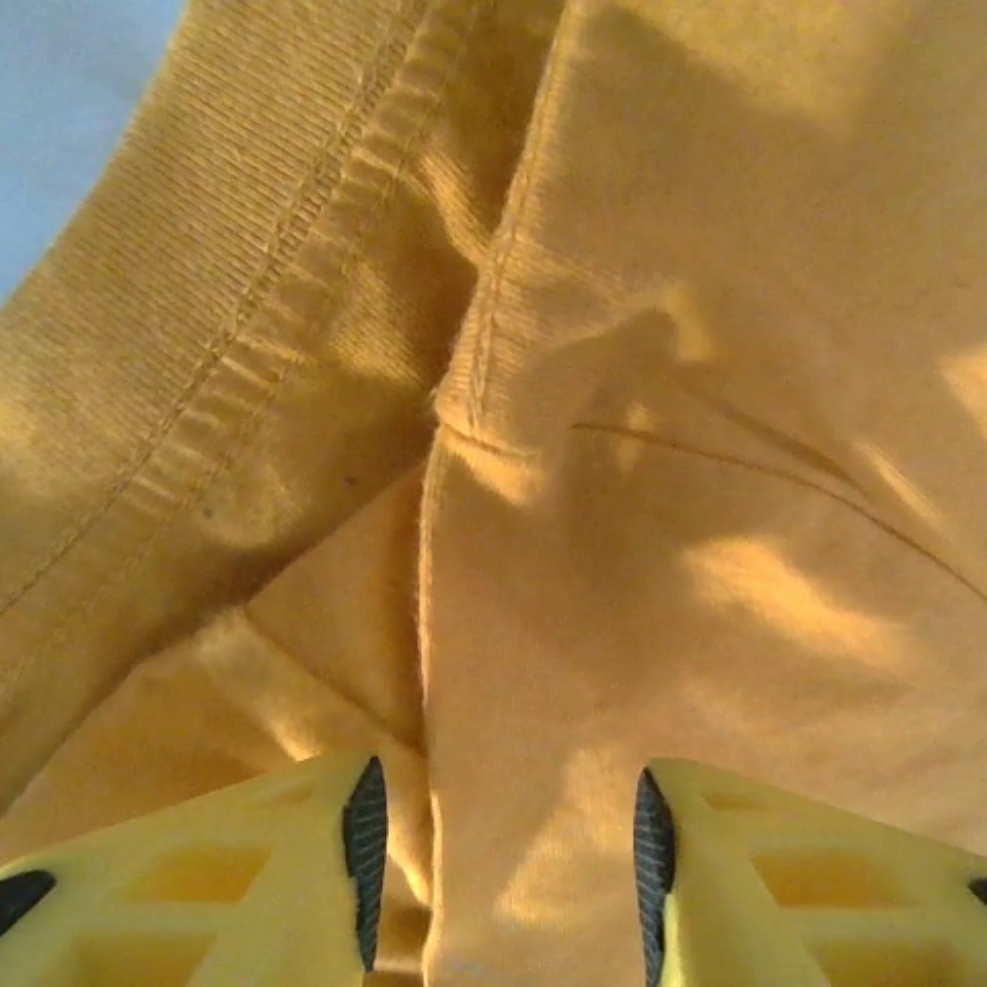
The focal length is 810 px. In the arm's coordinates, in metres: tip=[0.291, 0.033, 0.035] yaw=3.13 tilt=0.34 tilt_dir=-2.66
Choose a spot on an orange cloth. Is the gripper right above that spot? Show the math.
Orange cloth: pixel (788, 412)
Where the gripper would land: (488, 748)
Offset right in the picture ~ 0.039 m
Offset up in the picture ~ 0.041 m
Picture right, in the arm's axes = (cos(yaw), sin(yaw)) = (cos(3.13), sin(3.13)) = (-1.000, 0.012)
Picture up, in the arm's axes = (-sin(yaw), cos(yaw)) = (-0.012, -1.000)
Move = offset right * picture right + offset up * picture up = 0.039 * (-1.000, 0.012) + 0.041 * (-0.012, -1.000) = (-0.039, -0.041) m
Target = tip + move = (0.291, 0.033) + (-0.039, -0.041) = (0.252, -0.008) m
Length of the move = sqrt((-0.039)**2 + (-0.041)**2) = 0.057 m
Lined up (within 0.02 m)? 0.057 >= 0.02, so no
